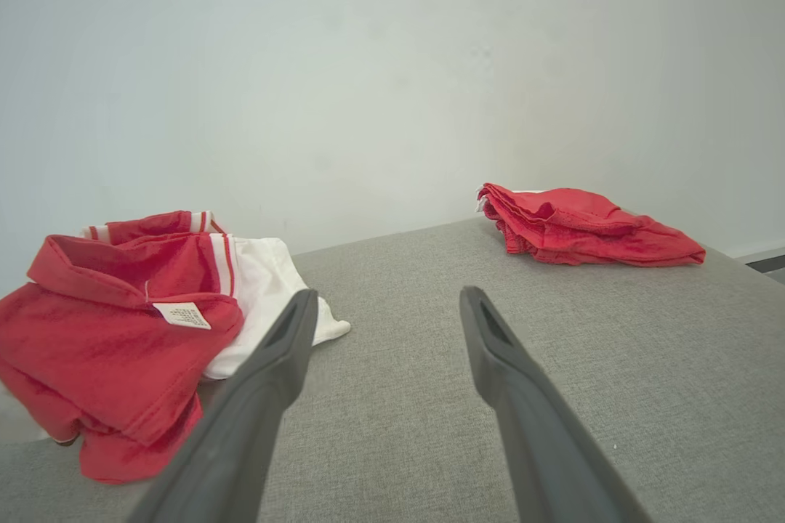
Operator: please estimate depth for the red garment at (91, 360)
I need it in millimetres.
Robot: 211 millimetres.
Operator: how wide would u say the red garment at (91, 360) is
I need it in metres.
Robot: 0.127 metres.
